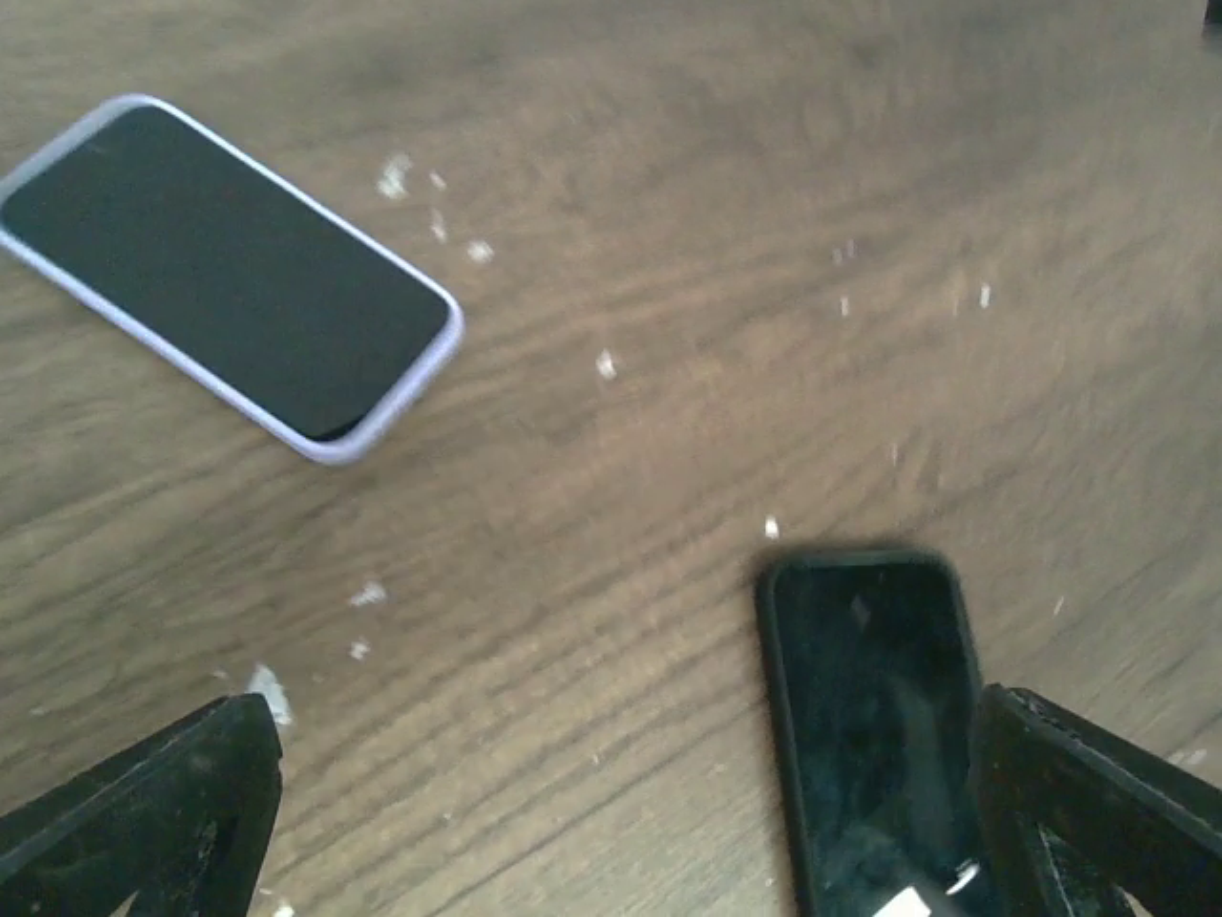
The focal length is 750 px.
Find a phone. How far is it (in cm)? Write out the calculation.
Position in the image: (146, 214)
Edge pixels: (46, 145), (413, 399)
Size in pixels = sqrt((413 - 46)^2 + (399 - 145)^2) = 446 px
True size: about 15.7 cm
Distance = focal length * true size / size in pixels = 750 * 15.7 / 446 = 26.4 cm
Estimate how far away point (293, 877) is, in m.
0.210
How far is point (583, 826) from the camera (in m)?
0.229
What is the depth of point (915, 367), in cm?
31.1
